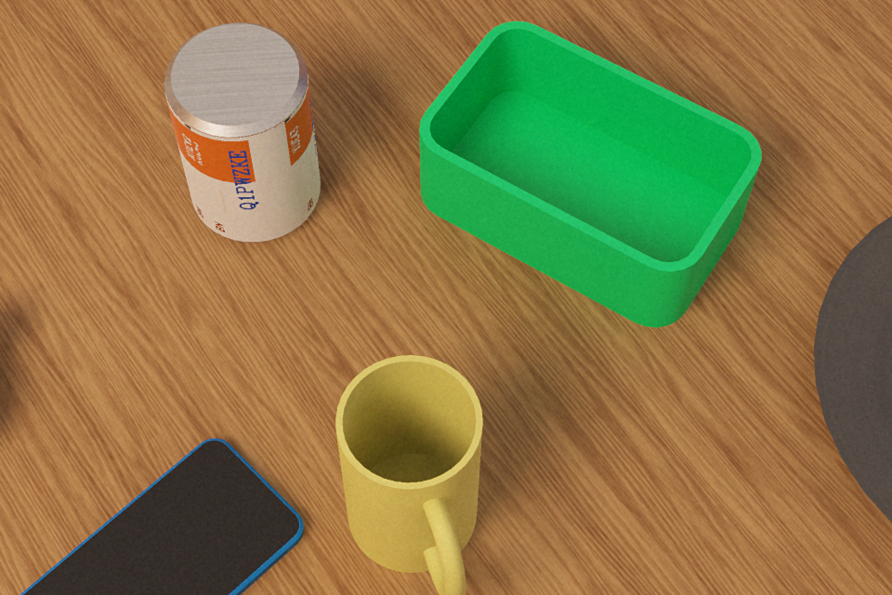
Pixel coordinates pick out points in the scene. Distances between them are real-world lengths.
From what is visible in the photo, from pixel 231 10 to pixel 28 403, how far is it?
283 mm

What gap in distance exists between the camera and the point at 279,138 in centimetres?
79.1

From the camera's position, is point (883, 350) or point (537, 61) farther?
point (537, 61)

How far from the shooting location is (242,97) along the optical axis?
78.5 centimetres

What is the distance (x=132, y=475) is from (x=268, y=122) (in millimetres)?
196

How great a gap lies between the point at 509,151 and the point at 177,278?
206 millimetres

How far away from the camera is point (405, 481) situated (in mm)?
796

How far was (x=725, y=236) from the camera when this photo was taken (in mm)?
842

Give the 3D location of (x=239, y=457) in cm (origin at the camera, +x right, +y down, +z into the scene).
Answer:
(-10.7, 8.3, 79.7)

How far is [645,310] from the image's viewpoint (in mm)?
831

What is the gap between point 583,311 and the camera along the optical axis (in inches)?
33.47

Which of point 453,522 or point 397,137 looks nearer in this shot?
point 453,522

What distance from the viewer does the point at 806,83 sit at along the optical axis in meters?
0.929

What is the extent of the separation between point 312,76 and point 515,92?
12.3 cm

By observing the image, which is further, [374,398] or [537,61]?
[537,61]

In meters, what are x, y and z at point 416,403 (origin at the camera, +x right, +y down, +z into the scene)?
(-0.014, 0.052, 0.751)

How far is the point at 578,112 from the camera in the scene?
904mm
